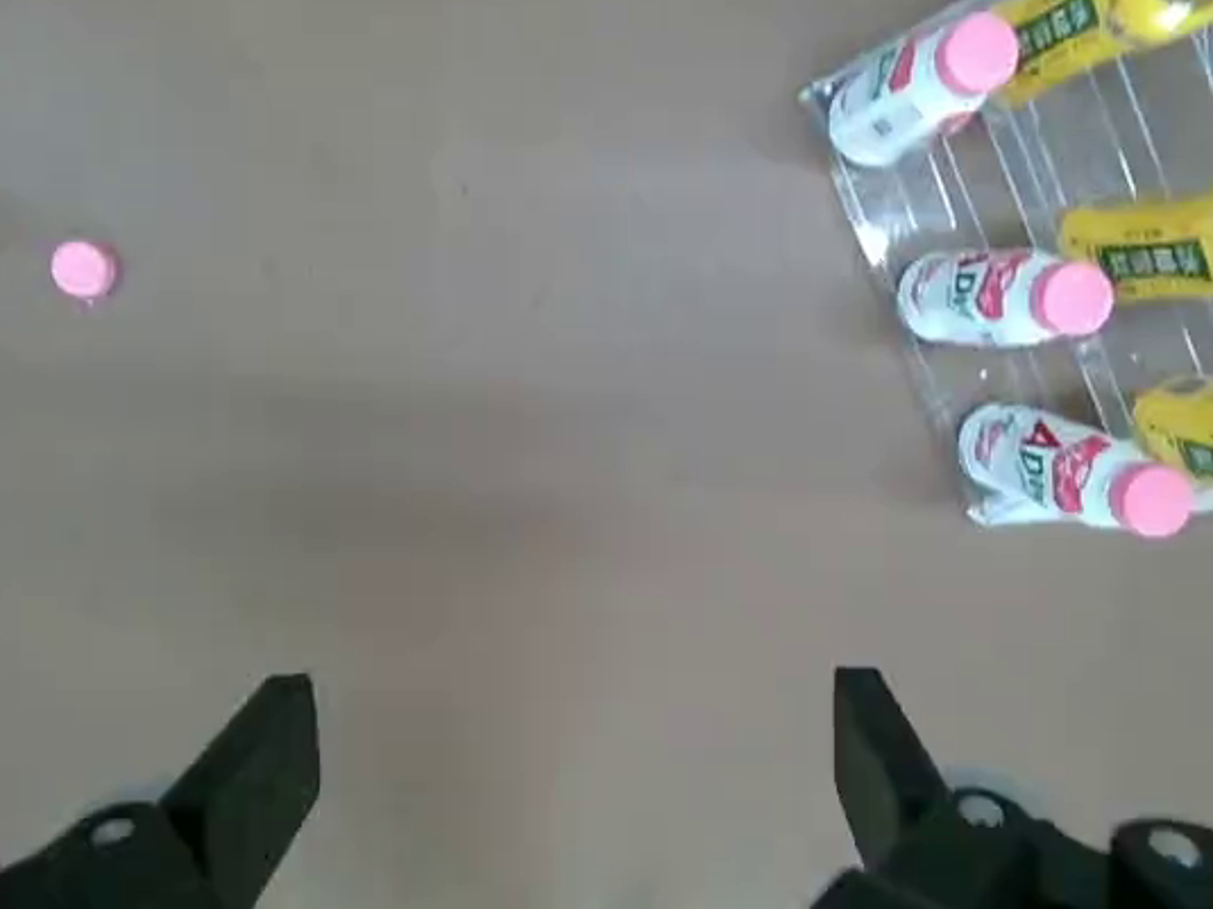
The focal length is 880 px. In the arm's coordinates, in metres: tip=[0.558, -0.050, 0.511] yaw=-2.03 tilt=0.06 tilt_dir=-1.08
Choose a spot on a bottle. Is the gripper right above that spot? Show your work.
Bottle: pixel (1019, 295)
Where the gripper would land: (600, 395)
Offset right in the image ≈ 0.234 m
Offset up in the image ≈ 0.069 m
Image right, in the arm's axes = (cos(yaw), sin(yaw)) = (cos(-2.03), sin(-2.03)) = (-0.443, -0.896)
Image up, in the arm's axes = (-sin(yaw), cos(yaw)) = (0.896, -0.443)
Move = offset right · image right + offset up · image up = 0.234 · (-0.443, -0.896) + 0.069 · (0.896, -0.443) = (-0.042, -0.240) m
Goal = tip + move = (0.558, -0.050) + (-0.042, -0.240) = (0.516, -0.290) m
Length of the move = √((-0.042)² + (-0.240)²) = 0.244 m
Lined up (within 0.02 m)? 0.244 ≥ 0.02, so no
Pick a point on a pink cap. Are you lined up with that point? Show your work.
Pink cap: pixel (978, 53)
Where the gripper would land: (600, 395)
Offset right in the image ≈ 0.198 m
Offset up in the image ≈ 0.194 m
Image right, in the arm's axes = (cos(yaw), sin(yaw)) = (cos(-2.03), sin(-2.03)) = (-0.443, -0.896)
Image up, in the arm's axes = (-sin(yaw), cos(yaw)) = (0.896, -0.443)
Move = offset right · image right + offset up · image up = 0.198 · (-0.443, -0.896) + 0.194 · (0.896, -0.443) = (0.086, -0.263) m
Goal = tip + move = (0.558, -0.050) + (0.086, -0.263) = (0.644, -0.313) m
Length of the move = √(0.086² + (-0.263)²) = 0.277 m
Lined up (within 0.02 m)? 0.277 ≥ 0.02, so no
